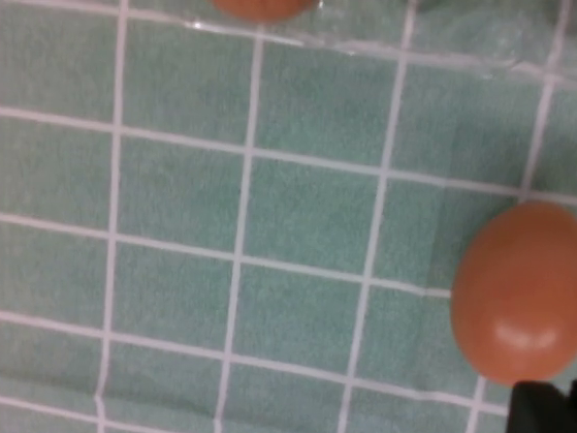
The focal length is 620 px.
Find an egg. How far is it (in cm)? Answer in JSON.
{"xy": [526, 288], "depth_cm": 18.8}
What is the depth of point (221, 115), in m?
0.214
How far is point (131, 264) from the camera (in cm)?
23.4
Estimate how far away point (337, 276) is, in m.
0.225
